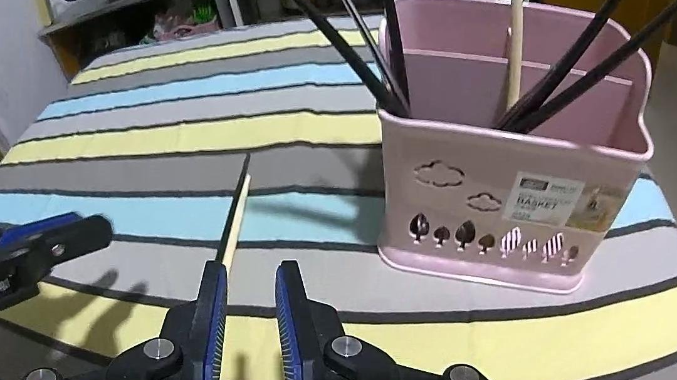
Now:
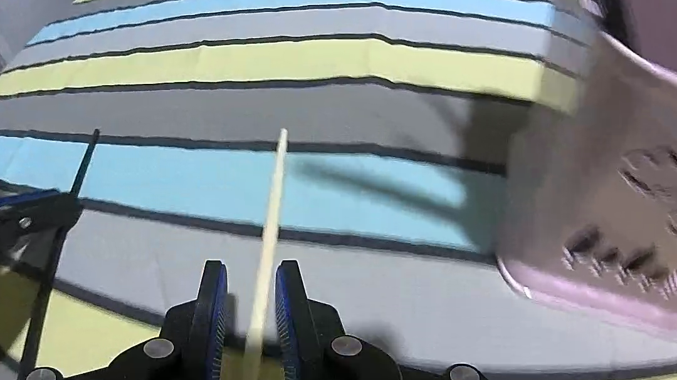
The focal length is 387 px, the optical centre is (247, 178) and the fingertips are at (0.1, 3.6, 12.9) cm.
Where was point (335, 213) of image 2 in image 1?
[270, 229]
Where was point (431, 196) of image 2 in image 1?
[335, 214]
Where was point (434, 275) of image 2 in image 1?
[335, 262]
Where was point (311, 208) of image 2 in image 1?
[255, 228]
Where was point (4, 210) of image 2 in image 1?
[34, 239]
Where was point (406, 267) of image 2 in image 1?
[316, 258]
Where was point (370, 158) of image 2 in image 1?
[295, 195]
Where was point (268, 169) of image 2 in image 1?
[228, 206]
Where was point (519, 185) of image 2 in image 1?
[390, 200]
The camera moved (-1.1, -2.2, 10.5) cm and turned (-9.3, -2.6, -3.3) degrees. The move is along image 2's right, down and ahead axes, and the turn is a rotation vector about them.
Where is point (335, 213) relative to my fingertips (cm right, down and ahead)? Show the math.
Same point in image 1: (270, 229)
Lens distortion: small
Without the rotation = (270, 229) rotated by (9.3, 2.6, 3.3) degrees = (286, 168)
Shift in x = 286 - 335 = -49 px
Pixels from centre = 286 - 247 = 39 px
Depth = (focal length × move right - pixels from centre × move ahead) / shift = (387 × (-1.1) - 39 × 10.5) / (-49) = (-425.7 - 409.5) / (-49) = -835.2 / (-49) = 17.0 cm
Right of the camera = (x - centre x) × depth / focal length = (335 - 247) × 17.0 / 387 = 3.9 cm
Down from the camera = (y - centre y) × depth / focal length = (213 - 178) × 17.0 / 387 = 1.5 cm
From the fingertips = (right, down, depth) - fingertips = (3.9, 1.5, 17.0) - (0.1, 3.6, 12.9) = (3.8, -2.1, 4.1) cm
Between the fingers? no
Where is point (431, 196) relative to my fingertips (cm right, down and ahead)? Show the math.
Same point in image 1: (335, 214)
Lens distortion: too large to triangulate
Depth by eye ≈ 16.3 cm
Right of the camera ≈ 8.4 cm
Down from the camera ≈ 0.9 cm
From the fingertips = (right, down, depth) - fingertips = (8.4, 0.9, 16.3) - (0.1, 3.6, 12.9) = (8.3, -2.7, 3.4) cm
Between the fingers? no
